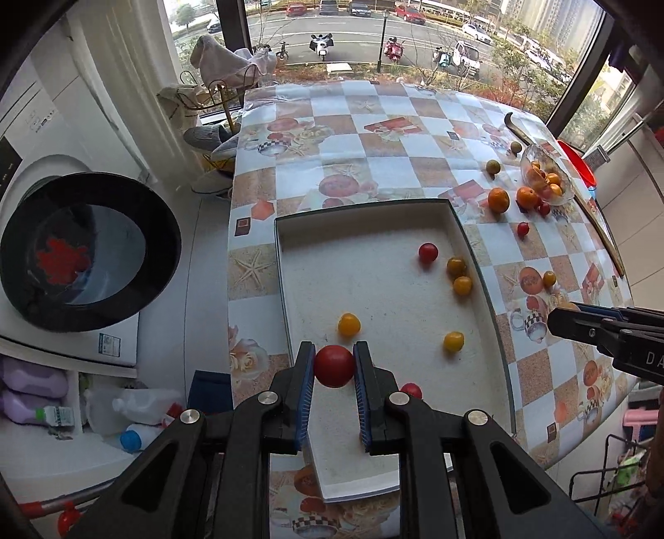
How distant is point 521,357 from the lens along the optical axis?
0.832 feet

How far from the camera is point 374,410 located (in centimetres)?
7.6

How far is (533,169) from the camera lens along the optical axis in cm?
30.3

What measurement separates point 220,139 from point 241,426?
989 millimetres

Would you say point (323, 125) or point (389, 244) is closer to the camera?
point (389, 244)

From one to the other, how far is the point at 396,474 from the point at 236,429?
0.227 metres

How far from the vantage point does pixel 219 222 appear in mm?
941

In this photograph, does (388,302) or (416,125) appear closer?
(388,302)

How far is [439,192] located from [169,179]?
1160mm

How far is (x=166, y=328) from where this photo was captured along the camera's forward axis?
78.5cm

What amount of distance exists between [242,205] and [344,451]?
1.045 ft

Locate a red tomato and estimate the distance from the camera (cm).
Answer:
(334,365), 11.1 cm

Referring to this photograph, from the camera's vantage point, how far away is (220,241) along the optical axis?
0.916m

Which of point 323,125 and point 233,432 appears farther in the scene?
point 323,125

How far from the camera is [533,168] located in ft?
0.999

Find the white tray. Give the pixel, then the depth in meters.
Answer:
(373,215), 0.294 meters

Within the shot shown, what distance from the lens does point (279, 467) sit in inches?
8.29

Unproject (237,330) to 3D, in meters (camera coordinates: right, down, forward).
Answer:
(-0.106, 0.051, 0.262)

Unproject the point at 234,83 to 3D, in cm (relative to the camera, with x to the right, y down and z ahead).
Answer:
(-30.5, -61.3, 56.1)
